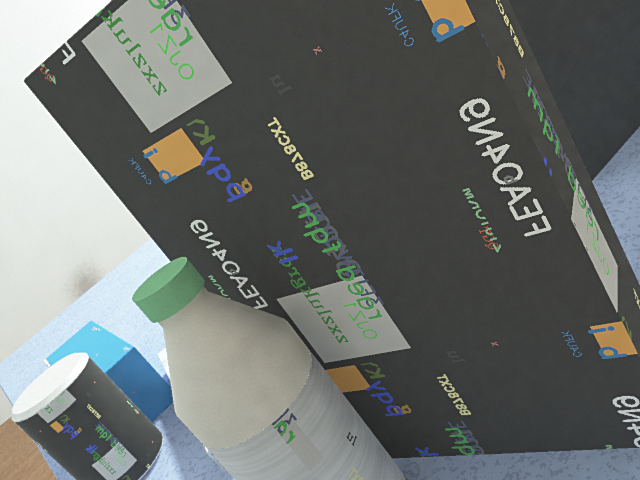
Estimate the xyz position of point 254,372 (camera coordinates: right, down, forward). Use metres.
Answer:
(-0.028, 0.057, 0.256)

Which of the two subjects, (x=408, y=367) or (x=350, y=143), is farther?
(x=408, y=367)

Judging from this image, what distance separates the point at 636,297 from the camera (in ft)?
0.888

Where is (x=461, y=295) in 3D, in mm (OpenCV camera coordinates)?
(63, 25, 261)

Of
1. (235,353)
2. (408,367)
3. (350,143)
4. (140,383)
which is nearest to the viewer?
(350,143)

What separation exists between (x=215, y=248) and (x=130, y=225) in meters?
3.229

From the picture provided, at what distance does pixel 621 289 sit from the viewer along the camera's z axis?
0.252 metres

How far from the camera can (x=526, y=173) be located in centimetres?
21.5

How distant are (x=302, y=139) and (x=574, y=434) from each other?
0.634 ft

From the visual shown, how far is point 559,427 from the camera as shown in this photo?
11.30 inches

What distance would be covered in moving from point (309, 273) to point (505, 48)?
13.6cm

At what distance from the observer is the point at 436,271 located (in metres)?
0.258

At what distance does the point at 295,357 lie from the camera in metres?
0.270

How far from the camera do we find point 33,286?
319.7 cm

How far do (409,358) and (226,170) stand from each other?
0.130 metres

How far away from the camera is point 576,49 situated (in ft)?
1.537

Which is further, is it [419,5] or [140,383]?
[140,383]
